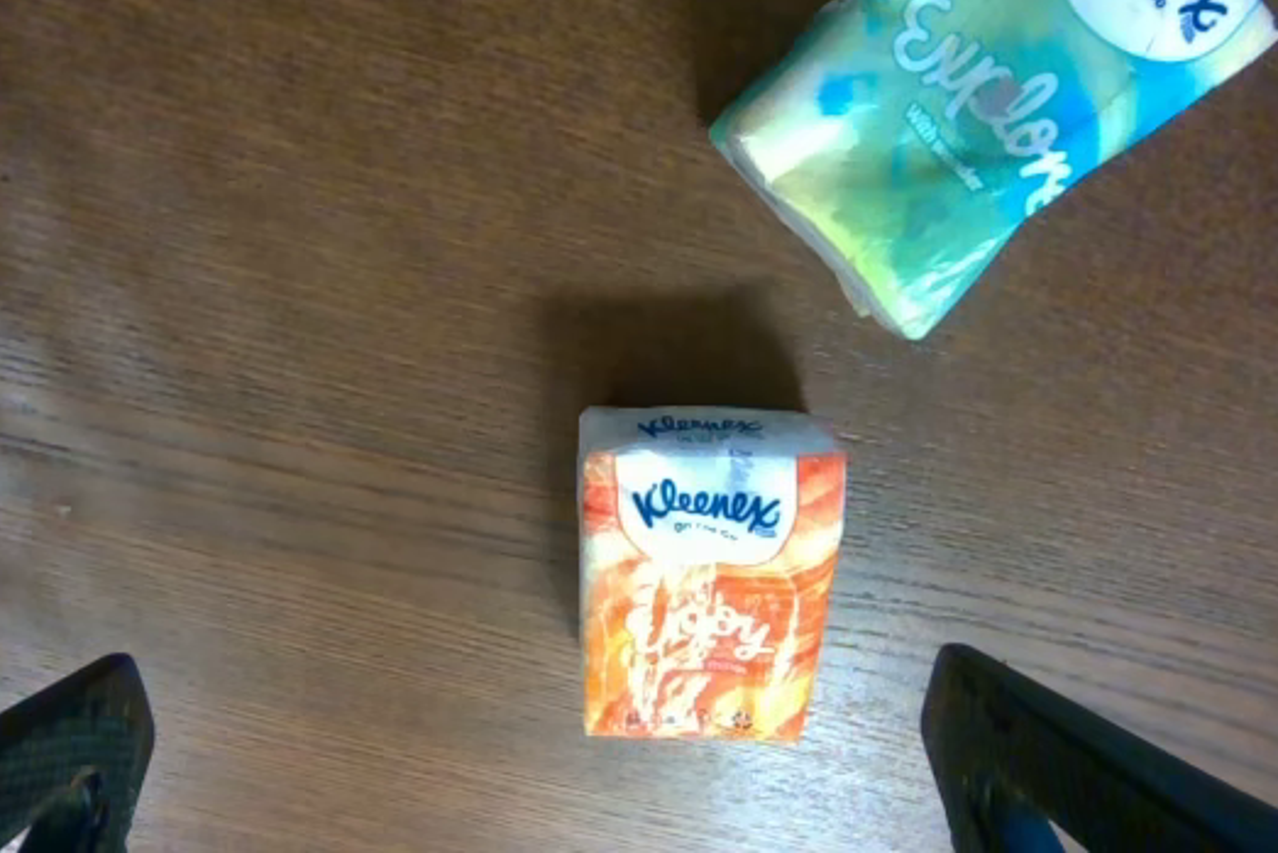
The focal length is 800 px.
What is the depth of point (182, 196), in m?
0.166
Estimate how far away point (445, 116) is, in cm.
15.9
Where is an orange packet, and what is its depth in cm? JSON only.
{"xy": [712, 482], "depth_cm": 15.5}
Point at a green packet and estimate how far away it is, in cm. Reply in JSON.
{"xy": [966, 84], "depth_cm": 12.7}
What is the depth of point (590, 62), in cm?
15.4
